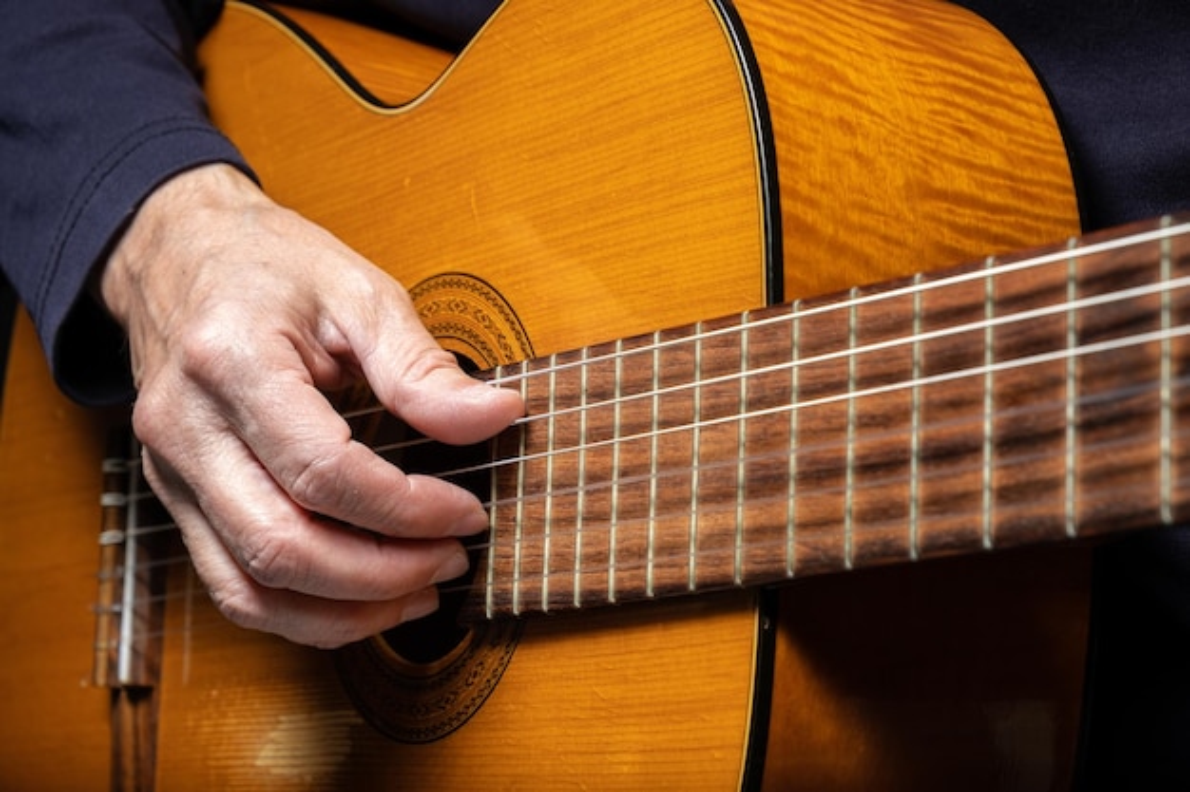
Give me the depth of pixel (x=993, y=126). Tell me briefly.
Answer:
It's about 52.5 cm away.
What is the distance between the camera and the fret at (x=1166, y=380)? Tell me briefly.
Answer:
It's about 40.5 cm away.
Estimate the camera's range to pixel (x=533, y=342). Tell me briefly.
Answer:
Roughly 53.5 cm from the viewpoint.
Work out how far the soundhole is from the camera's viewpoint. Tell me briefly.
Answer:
Roughly 55.5 cm from the viewpoint.
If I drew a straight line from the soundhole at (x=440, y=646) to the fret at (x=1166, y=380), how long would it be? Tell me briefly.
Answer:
Looks like 21.8 cm.
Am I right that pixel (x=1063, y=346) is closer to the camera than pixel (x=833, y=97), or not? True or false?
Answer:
True
